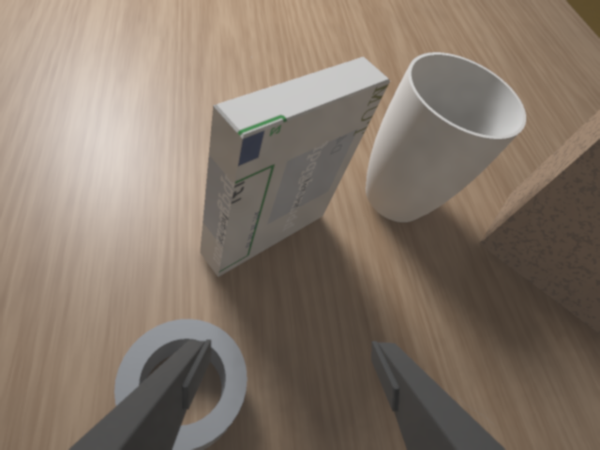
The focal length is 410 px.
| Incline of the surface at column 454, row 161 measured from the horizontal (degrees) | 89 |
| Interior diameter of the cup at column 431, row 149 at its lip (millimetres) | 59 |
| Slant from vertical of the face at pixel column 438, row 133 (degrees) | 0 |
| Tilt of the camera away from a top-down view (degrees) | 37 |
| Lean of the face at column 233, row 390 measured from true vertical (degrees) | 90 |
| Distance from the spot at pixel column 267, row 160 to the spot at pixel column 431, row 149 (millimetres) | 88 |
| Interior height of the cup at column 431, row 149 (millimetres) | 81 |
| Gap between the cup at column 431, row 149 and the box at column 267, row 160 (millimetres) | 24 |
